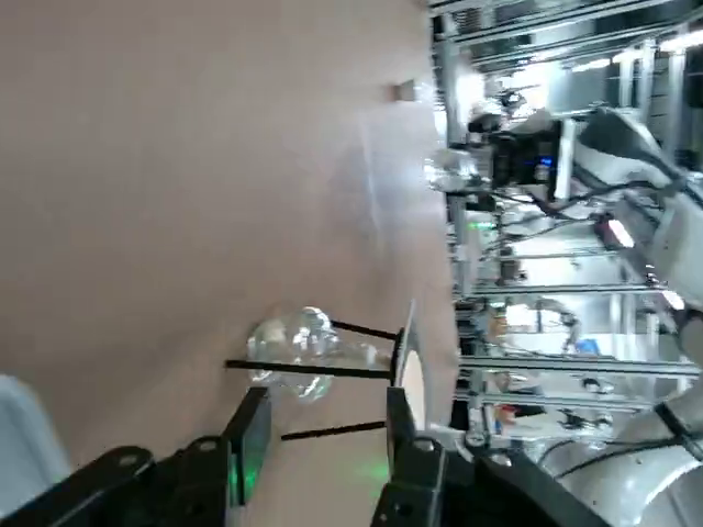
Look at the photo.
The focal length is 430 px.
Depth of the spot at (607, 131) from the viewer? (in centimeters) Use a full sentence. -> The distance between the lens and the spot at (607, 131) is 51.8 centimetres.
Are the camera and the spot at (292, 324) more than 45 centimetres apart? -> no
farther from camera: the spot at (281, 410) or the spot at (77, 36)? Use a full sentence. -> For the spot at (281, 410) versus the spot at (77, 36), the deeper object is the spot at (281, 410).
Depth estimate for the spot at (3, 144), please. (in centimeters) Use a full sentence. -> The distance from the camera to the spot at (3, 144) is 18.2 centimetres.
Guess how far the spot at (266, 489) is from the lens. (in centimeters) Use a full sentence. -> Relative to the camera, the spot at (266, 489) sits at a depth of 36.4 centimetres.
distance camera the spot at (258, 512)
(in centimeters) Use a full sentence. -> The distance from the camera to the spot at (258, 512) is 35.1 centimetres.
